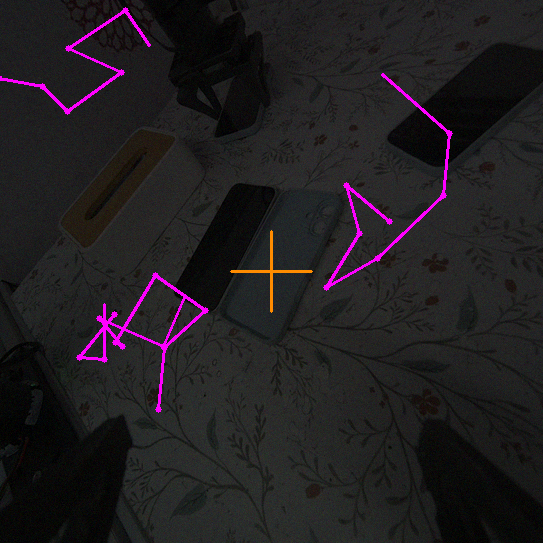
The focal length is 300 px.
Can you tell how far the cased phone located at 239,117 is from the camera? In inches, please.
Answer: 17.5 in
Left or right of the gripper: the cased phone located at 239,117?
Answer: left
